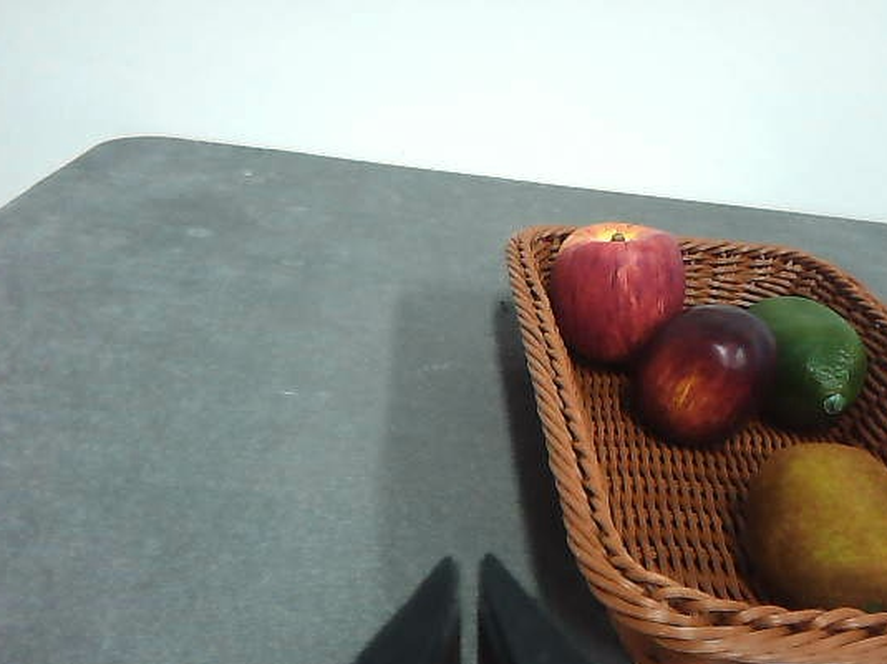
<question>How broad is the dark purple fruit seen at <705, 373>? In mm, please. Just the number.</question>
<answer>68</answer>
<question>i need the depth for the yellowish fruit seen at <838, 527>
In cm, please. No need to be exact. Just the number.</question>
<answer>26</answer>
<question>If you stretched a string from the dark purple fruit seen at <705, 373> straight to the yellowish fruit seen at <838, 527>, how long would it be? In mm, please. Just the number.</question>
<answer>89</answer>
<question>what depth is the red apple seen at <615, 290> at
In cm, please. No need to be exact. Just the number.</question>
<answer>37</answer>
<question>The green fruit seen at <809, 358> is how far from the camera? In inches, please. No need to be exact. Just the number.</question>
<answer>14</answer>
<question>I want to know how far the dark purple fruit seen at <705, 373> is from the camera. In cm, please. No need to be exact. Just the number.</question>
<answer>33</answer>
